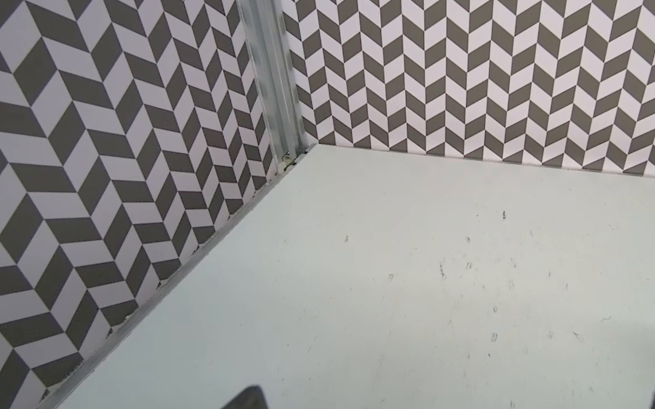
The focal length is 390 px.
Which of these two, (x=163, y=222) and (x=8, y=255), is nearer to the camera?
(x=8, y=255)

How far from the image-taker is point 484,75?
0.401m

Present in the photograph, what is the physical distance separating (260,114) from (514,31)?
1.020 ft

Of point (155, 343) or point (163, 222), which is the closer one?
point (155, 343)

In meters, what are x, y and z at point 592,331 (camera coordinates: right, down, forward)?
(0.179, 0.083, 0.230)

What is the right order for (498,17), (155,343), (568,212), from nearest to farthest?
(155,343)
(568,212)
(498,17)

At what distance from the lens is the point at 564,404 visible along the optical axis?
201 millimetres

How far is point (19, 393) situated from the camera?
32.8 centimetres

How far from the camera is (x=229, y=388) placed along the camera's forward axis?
0.877ft

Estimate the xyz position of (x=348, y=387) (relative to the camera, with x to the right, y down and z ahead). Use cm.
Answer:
(1.5, 10.4, 24.6)

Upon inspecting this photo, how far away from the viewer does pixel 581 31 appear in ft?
1.094

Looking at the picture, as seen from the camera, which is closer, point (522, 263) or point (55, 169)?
point (522, 263)

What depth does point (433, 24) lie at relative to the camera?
398 mm

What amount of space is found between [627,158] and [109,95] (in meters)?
0.498

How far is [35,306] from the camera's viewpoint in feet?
1.078

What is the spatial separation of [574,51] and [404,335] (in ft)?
1.058

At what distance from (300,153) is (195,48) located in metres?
0.171

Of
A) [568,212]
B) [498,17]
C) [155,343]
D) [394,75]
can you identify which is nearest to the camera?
[155,343]

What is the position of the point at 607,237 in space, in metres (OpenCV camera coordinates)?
(0.248, 0.030, 0.294)

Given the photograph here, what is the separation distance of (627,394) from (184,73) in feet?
1.391

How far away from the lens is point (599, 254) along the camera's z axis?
11.03 inches

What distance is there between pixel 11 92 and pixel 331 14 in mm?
274

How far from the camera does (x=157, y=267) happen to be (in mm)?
407
